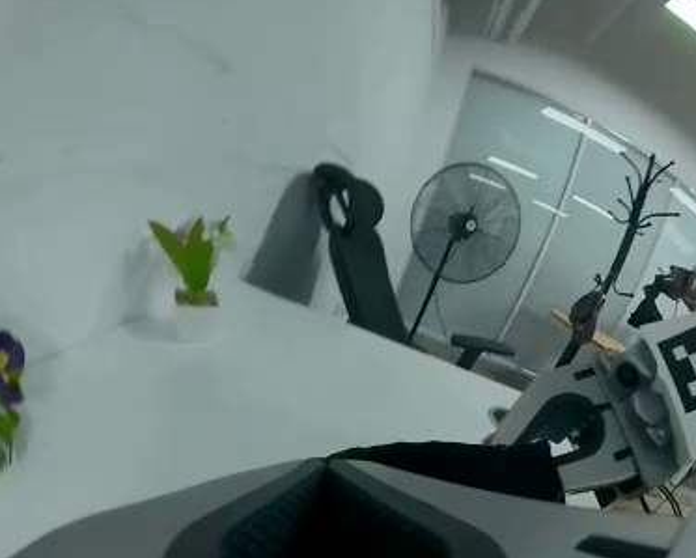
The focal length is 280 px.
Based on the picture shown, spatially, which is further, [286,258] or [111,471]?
[286,258]

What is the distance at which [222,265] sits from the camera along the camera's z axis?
17.83 inches

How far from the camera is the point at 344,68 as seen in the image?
2.027 ft

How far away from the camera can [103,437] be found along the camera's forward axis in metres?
0.145

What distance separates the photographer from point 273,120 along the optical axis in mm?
447

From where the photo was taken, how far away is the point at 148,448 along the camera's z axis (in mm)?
155

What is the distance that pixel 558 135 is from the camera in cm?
209.5

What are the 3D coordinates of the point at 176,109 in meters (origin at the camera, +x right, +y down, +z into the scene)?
(-0.182, -0.194, 0.262)

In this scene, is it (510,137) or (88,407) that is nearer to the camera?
(88,407)

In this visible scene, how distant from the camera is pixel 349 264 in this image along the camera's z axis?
54.3 cm

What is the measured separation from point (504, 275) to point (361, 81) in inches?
88.16

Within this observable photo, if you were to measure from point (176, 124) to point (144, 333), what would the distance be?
24.3 cm

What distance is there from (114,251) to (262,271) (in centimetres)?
35.6

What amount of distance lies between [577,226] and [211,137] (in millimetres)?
2896

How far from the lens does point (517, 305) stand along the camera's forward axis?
2432 millimetres

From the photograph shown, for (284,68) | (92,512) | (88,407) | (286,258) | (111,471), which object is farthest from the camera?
(286,258)

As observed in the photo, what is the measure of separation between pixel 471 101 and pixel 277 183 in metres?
2.503

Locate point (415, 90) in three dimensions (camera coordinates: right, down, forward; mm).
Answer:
(410, -1136, 1566)

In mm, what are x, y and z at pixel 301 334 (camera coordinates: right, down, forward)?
(-66, 79, 390)

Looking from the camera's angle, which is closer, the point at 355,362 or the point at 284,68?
the point at 355,362

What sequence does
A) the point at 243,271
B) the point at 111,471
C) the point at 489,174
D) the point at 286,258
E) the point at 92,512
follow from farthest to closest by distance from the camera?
the point at 489,174
the point at 286,258
the point at 243,271
the point at 111,471
the point at 92,512

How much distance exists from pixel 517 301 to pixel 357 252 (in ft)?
7.826

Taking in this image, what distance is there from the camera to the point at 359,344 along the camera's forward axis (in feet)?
1.374
